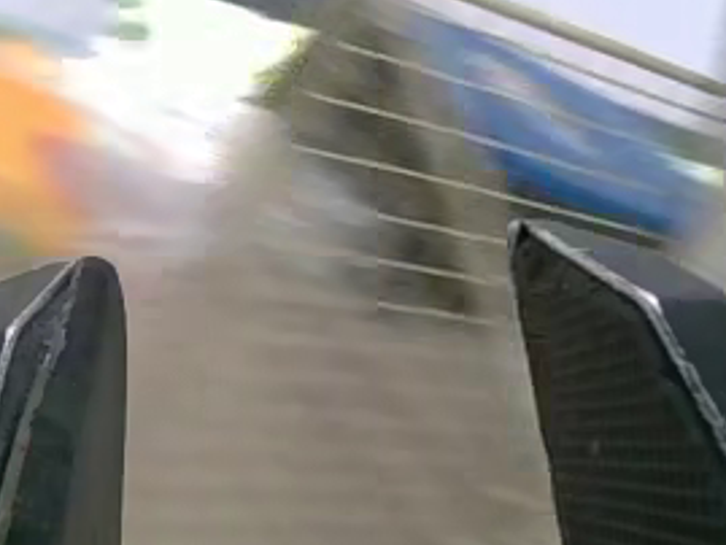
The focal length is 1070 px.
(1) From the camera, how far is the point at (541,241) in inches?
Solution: 3.9 inches
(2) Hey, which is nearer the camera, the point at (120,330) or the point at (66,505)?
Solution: the point at (66,505)
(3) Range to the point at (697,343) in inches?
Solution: 3.0 inches
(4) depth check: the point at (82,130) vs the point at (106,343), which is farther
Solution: the point at (82,130)
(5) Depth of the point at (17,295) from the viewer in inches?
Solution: 3.1 inches
